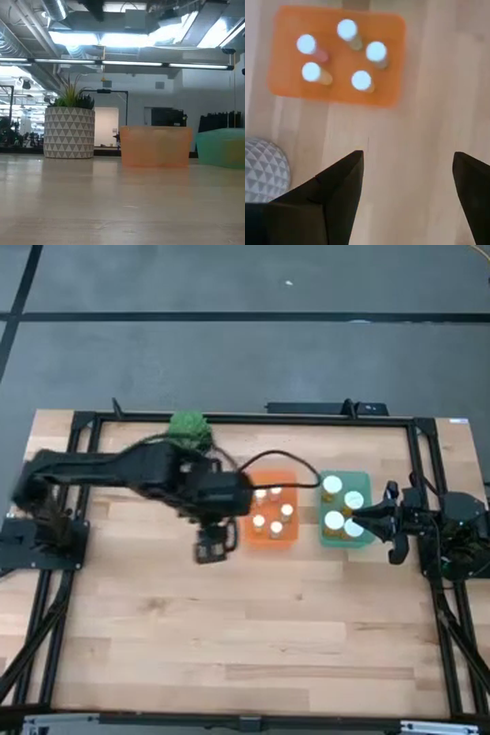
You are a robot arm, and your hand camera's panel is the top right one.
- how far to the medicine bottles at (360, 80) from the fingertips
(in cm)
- About 20.9 centimetres
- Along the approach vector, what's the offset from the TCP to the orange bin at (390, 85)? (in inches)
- About 10.3 inches
